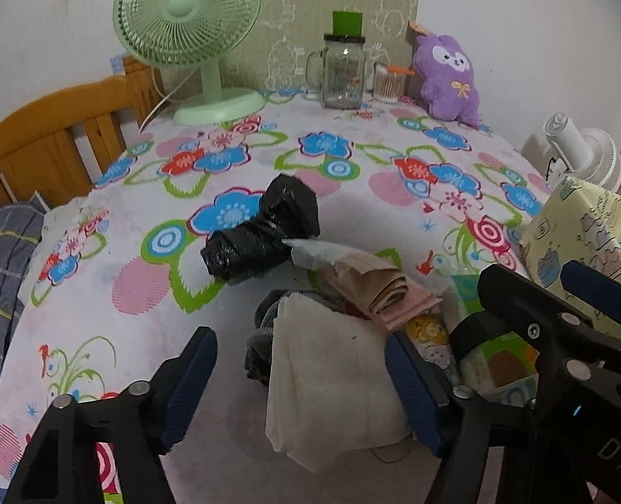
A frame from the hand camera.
Question: So how far away from us is the spot at [493, 109] in this picture in cm? A rough figure will do. Don't use digits.
Answer: fifty-nine centimetres

Question: What's the depth of the spot at [305, 18] in this frame in cm? A rough figure will do. Don't use digits.
Answer: forty-four centimetres

Question: How far does the spot at [115, 111] sit from the spot at [489, 364] in cm? A rough figure will do. Don't use digits.
Answer: seventy-seven centimetres

Question: What's the length of the vector from the spot at [493, 109] to the spot at [305, 18] in cm? A rough figure will do. Don't use digits.
Answer: fifty-three centimetres

Question: The spot at [151, 32] vs the spot at [115, 111], which is nearer the lens?
Answer: the spot at [151, 32]

Question: Please give distance of the spot at [512, 417] from the spot at [526, 110]. (in cm) A rough figure will do. Don't use digits.
Answer: ninety centimetres

Question: Camera distance of the spot at [489, 364] in cm? A rough figure will do. Don't use digits.
Answer: eleven centimetres

Question: How far is the spot at [526, 110] from me, looking through this camera in cm? A rough figure will do. Don't use digits.
Answer: fifty-eight centimetres

